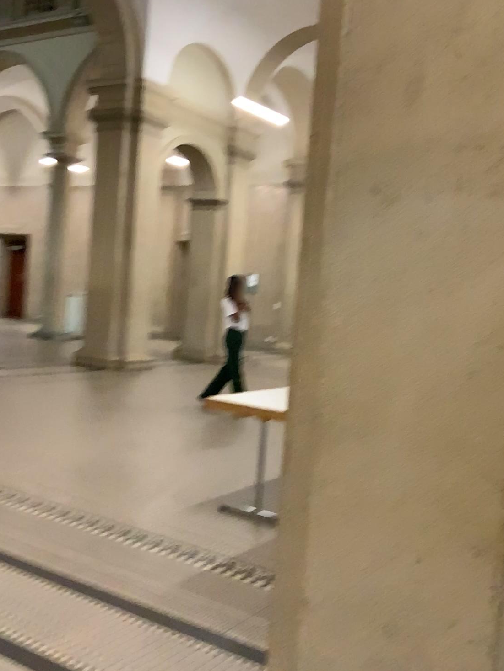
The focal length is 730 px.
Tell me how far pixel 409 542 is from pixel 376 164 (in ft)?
3.16

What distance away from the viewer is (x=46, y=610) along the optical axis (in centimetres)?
324

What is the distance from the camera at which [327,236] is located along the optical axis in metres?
1.97

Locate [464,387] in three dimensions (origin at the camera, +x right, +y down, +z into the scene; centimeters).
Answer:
(51, 13, 175)

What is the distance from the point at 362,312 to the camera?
74.7 inches

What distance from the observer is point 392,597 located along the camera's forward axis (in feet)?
6.07

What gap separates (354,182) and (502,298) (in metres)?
0.49

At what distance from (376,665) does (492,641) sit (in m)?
0.32

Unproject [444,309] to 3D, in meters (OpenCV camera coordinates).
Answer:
(0.47, -0.07, 1.78)

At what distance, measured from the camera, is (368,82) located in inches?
74.0

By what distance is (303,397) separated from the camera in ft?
6.62

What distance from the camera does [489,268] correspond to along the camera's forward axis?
5.64 feet

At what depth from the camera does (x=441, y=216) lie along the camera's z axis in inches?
70.1

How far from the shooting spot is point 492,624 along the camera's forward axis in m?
1.73

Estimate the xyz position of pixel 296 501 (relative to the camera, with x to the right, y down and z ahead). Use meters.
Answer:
(0.13, 0.47, 2.08)

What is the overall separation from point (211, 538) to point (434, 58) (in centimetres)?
318

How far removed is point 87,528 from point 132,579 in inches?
31.3

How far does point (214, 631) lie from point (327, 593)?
136 centimetres
